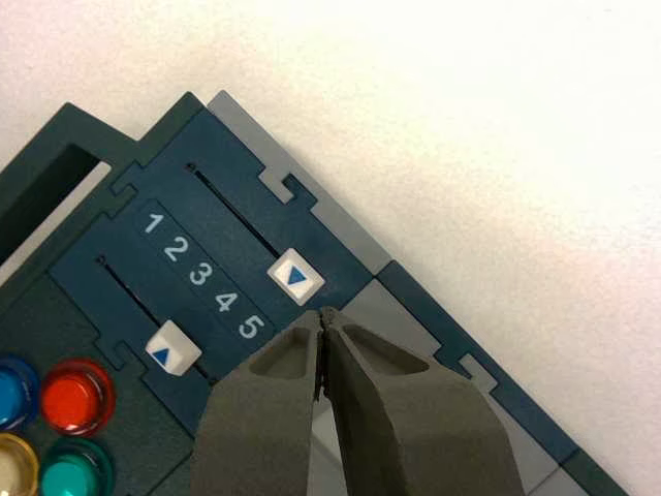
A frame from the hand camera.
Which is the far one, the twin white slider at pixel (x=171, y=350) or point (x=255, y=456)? The twin white slider at pixel (x=171, y=350)
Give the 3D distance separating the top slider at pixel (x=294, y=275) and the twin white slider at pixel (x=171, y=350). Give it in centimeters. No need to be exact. 5 centimeters
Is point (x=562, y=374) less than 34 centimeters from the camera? Yes
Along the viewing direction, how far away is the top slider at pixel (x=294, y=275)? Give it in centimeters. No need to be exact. 17 centimeters
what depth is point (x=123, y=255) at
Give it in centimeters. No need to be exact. 18 centimeters
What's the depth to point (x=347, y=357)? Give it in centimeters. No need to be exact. 10 centimeters
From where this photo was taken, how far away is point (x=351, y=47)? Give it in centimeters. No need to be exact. 27 centimeters
